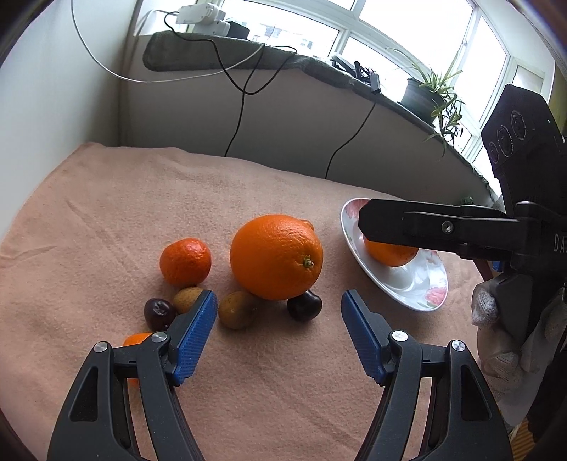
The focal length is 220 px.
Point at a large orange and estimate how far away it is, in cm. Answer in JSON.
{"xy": [276, 261], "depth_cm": 13.0}
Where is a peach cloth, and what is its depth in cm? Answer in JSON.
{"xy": [142, 199], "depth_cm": 19.8}
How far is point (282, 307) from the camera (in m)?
0.171
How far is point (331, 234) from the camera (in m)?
0.257
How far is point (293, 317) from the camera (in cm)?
16.3
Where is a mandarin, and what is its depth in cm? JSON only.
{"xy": [185, 261], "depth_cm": 13.7}
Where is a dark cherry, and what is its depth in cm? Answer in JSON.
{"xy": [160, 314], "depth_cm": 11.7}
